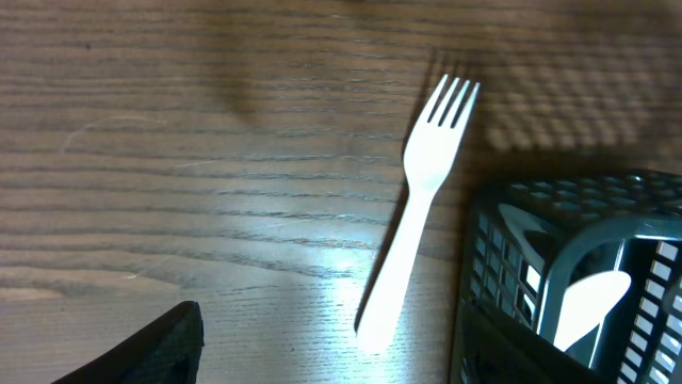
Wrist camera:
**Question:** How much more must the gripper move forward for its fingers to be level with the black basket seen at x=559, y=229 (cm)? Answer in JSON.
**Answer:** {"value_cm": 4.0}

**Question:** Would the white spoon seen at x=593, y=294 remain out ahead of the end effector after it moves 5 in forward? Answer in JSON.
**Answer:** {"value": false}

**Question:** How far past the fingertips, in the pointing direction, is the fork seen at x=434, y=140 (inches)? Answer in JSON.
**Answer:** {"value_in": 3.8}

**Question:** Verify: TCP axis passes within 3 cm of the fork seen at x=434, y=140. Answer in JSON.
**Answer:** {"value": false}

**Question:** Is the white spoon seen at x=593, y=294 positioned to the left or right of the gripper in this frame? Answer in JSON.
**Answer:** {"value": "right"}

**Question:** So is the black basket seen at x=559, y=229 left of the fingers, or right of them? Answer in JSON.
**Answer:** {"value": "right"}

